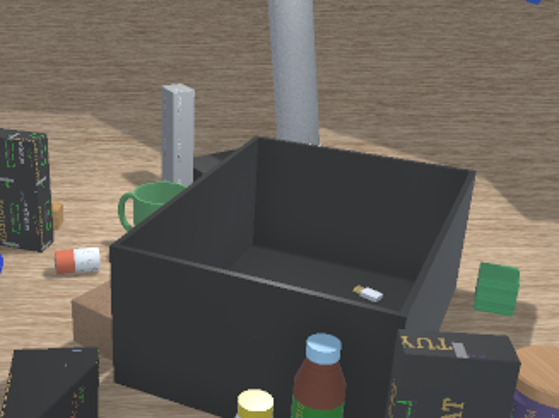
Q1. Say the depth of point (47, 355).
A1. 0.843 m

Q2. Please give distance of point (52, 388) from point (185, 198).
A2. 0.273 m

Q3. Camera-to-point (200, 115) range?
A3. 1.797 m

